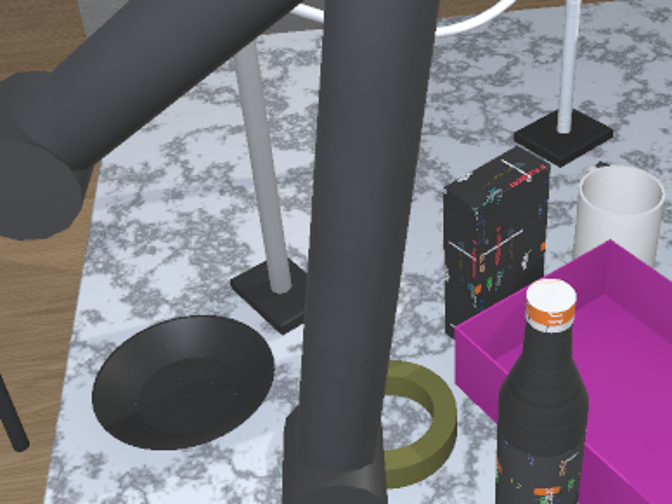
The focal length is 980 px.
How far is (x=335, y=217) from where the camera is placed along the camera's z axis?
0.417 m

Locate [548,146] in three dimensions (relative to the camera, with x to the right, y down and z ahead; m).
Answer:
(0.237, -0.118, 1.073)

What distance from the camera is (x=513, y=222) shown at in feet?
2.623

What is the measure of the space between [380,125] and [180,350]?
1.801ft

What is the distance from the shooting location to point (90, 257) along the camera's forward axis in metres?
1.014

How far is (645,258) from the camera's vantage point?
894 millimetres

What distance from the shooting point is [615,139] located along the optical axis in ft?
3.607

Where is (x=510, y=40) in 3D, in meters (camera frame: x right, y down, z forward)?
(0.235, -0.286, 1.294)

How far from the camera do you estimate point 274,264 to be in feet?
2.964

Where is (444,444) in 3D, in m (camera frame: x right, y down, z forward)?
(0.085, 0.149, 0.765)

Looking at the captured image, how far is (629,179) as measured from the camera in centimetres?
91.8

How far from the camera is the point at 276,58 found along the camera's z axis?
130.1 centimetres

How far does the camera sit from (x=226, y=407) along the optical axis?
2.760ft
